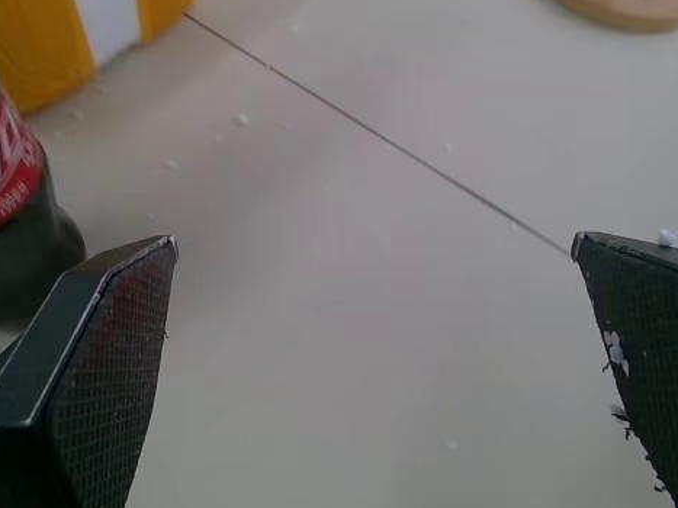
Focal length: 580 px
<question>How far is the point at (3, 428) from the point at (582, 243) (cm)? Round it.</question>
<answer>9 centimetres.</answer>
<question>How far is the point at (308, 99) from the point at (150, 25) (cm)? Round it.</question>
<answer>10 centimetres.</answer>
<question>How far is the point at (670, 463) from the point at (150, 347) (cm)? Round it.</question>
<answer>7 centimetres.</answer>
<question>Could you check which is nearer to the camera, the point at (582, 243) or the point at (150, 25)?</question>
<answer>The point at (582, 243).</answer>
